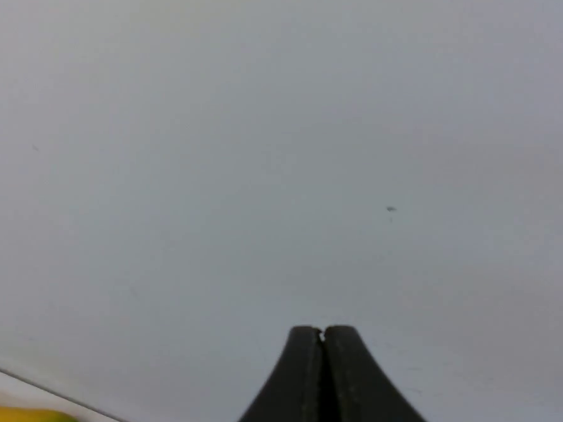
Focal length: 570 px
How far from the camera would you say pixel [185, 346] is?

21.1 in

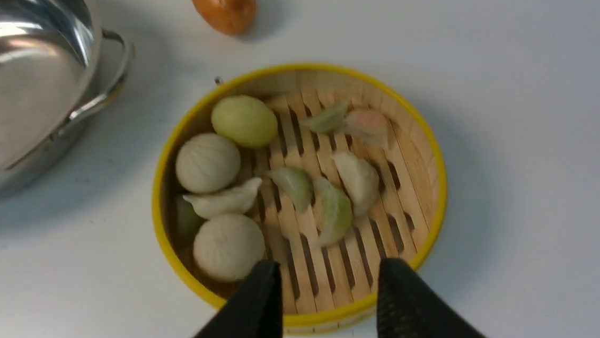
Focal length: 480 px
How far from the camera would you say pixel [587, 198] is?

15.7 in

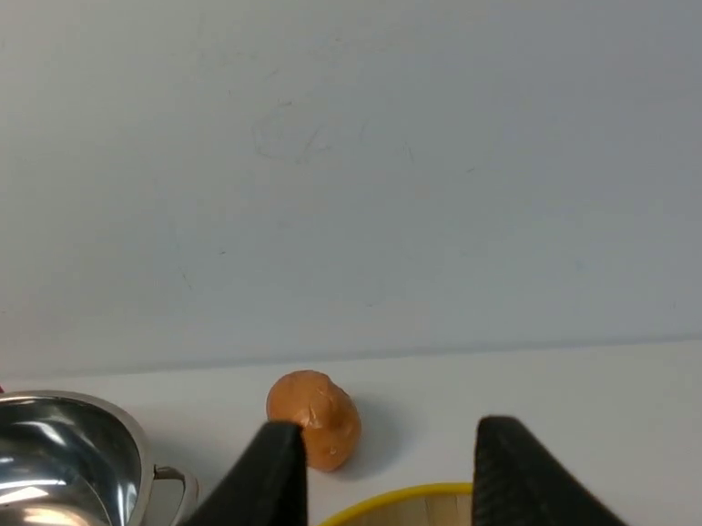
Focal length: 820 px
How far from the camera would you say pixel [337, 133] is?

24.8 in

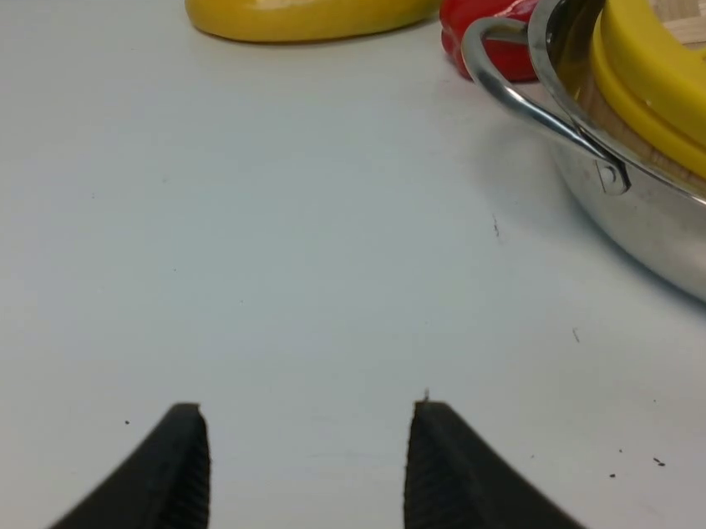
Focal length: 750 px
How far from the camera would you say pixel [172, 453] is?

3.7 in

